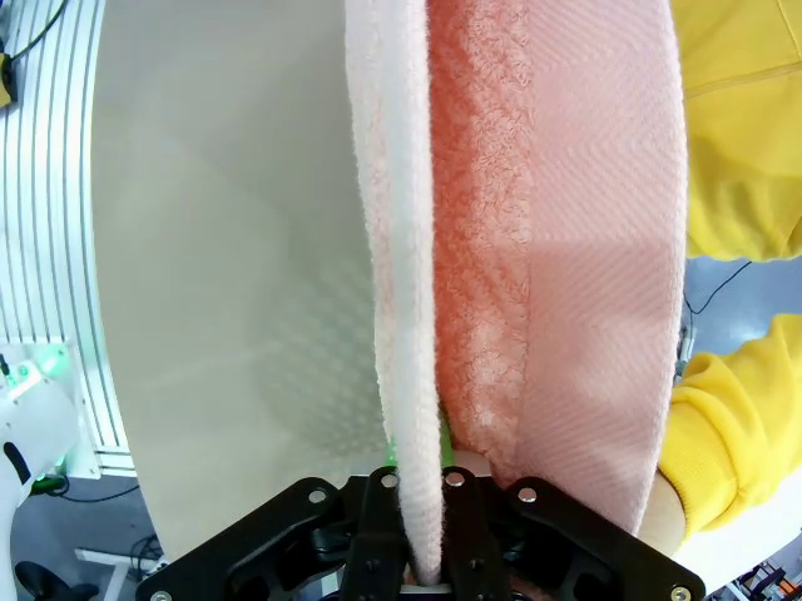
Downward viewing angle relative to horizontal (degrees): 72
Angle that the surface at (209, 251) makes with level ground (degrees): 0
